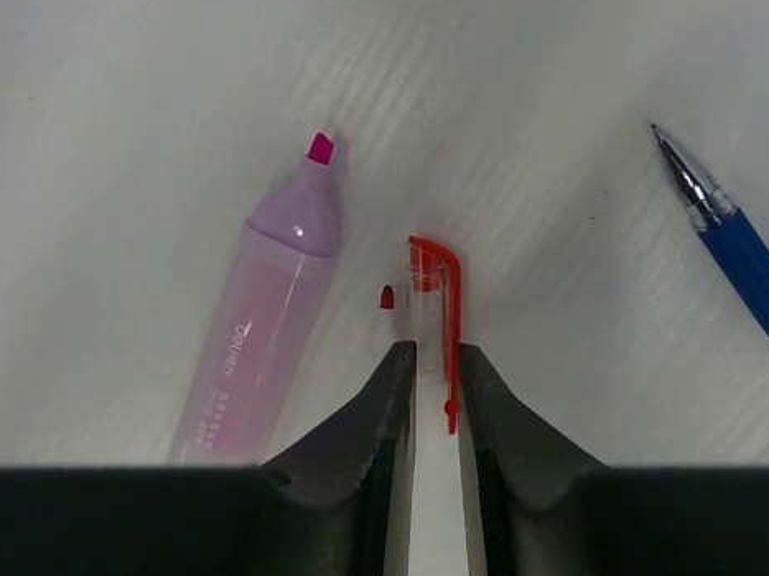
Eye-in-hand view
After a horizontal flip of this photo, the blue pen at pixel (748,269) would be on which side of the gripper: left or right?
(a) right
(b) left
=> b
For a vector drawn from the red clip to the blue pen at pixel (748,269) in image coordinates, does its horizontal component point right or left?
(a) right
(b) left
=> a
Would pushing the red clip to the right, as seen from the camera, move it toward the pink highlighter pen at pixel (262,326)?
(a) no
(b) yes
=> a
